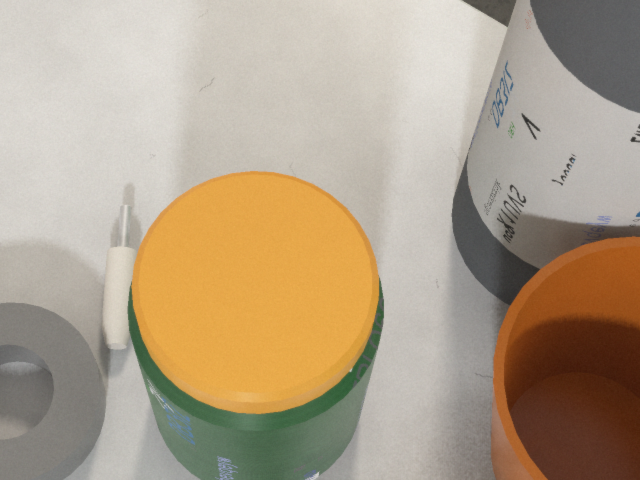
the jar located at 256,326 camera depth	0.34 m
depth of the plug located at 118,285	0.45 m
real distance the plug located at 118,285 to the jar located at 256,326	0.12 m
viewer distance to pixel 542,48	0.33 m
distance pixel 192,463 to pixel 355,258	0.11 m
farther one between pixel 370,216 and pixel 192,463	Pixel 370,216
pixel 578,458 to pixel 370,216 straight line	0.11 m
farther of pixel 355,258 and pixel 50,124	Pixel 50,124
